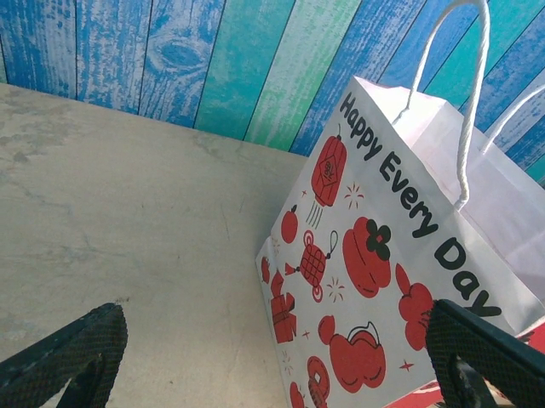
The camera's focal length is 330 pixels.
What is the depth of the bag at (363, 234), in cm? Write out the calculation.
True span: about 20.4 cm
Opposite edges: (320, 137), (428, 382)
Span in the image = sqrt((428 - 320)^2 + (382 - 137)^2) = 268 px
Depth = focal length * true span / span in the image = 330 * 20.4 / 268 = 25.1 cm
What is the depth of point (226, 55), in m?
0.523
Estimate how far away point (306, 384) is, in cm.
30.0
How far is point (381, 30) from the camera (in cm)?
52.4
